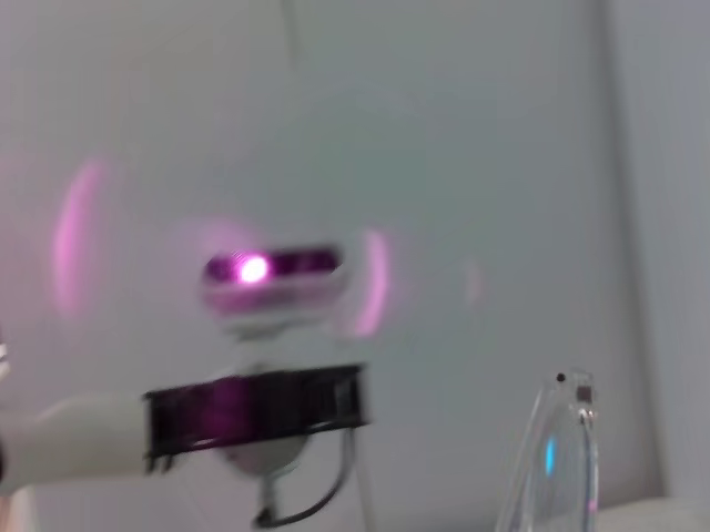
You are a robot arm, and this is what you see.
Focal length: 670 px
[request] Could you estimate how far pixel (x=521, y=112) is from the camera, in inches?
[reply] Around 32.2 in.
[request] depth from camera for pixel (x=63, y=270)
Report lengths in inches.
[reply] Around 30.9 in.
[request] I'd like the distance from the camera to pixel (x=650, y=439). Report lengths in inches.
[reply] Around 33.4 in.
